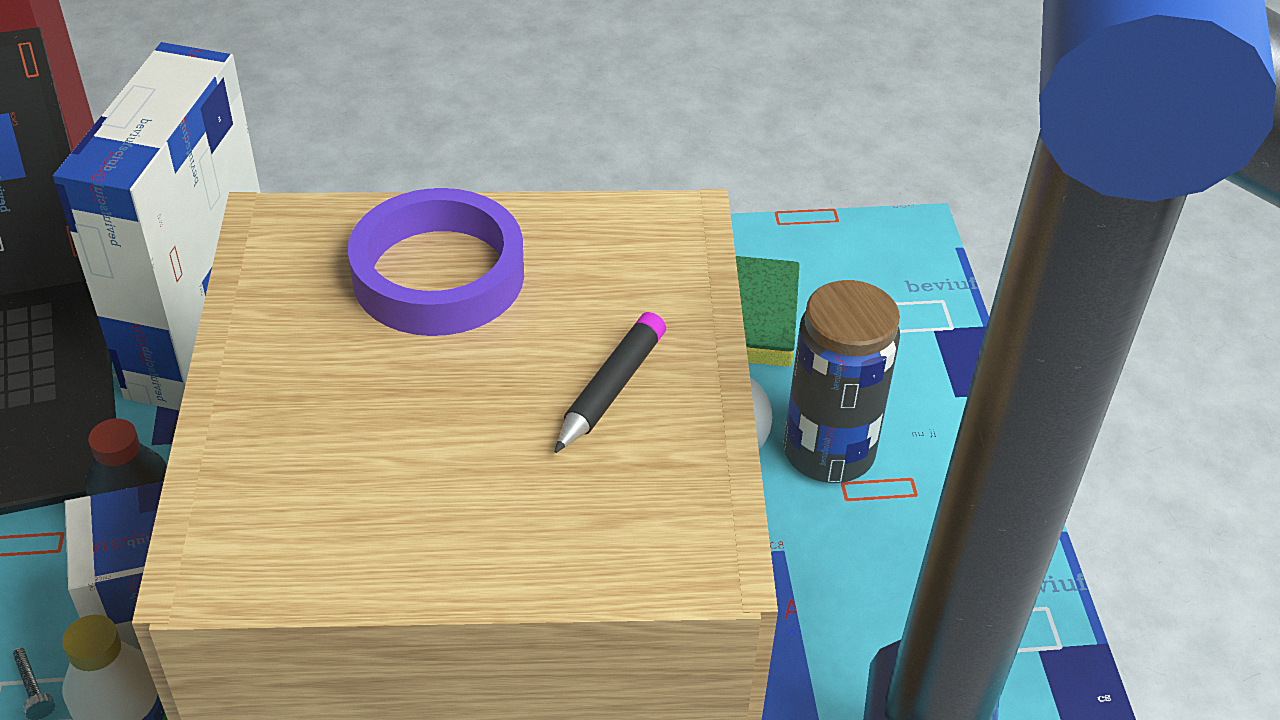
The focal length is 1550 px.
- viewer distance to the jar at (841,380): 1.09 m.
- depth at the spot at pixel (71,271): 1.29 m.
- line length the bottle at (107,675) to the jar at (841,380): 0.52 m.
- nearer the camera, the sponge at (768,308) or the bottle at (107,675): The bottle.
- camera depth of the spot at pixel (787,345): 1.25 m.
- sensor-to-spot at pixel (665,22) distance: 2.66 m.
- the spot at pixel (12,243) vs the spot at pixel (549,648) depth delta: 0.53 m.
